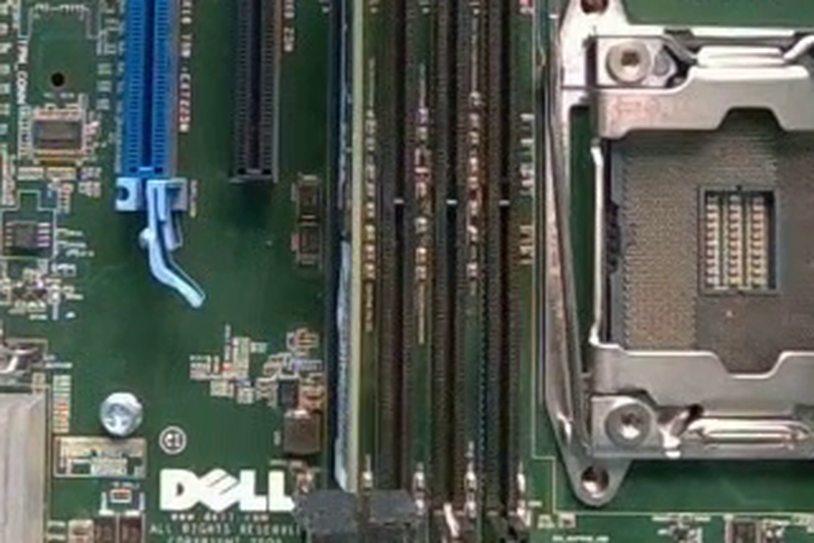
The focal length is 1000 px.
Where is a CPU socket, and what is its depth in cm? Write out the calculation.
Position in the image: (736, 176)
Edges: (751, 459), (755, 30)
Size in the image = sqrt((755 - 751)**2 + (459 - 30)**2) = 429 px
True size ~ 8.4 cm
Depth = focal length * true size / size in the image = 1000 * 8.4 / 429 = 19.6 cm
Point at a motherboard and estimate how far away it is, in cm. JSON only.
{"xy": [247, 36], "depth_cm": 19.3}
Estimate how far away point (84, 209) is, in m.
0.198
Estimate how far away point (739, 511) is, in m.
0.195
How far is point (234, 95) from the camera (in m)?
0.195
